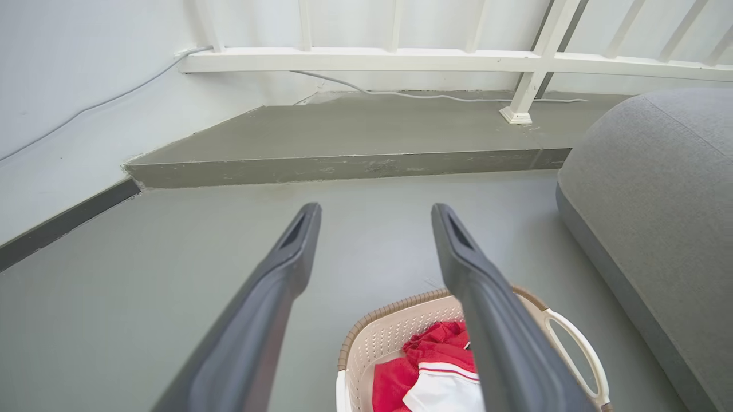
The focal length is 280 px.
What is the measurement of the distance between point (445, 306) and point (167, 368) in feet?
1.354

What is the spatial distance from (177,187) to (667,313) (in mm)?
911

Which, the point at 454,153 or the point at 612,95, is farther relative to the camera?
the point at 612,95

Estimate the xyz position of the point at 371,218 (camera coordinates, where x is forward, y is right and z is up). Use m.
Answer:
(0.604, 0.013, -0.047)

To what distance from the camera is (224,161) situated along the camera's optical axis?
605 millimetres

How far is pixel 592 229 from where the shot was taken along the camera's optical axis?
47.4cm

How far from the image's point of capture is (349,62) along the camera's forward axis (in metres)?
0.606

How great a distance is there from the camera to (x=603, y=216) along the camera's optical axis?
1.477 ft

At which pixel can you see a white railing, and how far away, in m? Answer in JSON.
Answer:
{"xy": [401, 58], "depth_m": 0.611}

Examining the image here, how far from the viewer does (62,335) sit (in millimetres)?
413

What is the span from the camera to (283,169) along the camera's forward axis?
637 millimetres

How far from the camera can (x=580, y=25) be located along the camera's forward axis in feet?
2.575

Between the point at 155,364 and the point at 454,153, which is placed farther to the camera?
the point at 454,153

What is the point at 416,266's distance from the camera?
530 millimetres

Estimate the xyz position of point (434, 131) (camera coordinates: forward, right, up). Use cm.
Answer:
(71.9, 17.9, 16.7)

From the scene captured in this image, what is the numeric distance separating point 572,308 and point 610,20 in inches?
33.65

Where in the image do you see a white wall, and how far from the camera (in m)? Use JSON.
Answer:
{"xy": [64, 111], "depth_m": 0.454}

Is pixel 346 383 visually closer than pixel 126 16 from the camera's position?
Yes

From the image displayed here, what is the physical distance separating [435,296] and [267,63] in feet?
1.834

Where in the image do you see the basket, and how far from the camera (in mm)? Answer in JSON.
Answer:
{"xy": [395, 338], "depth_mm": 393}
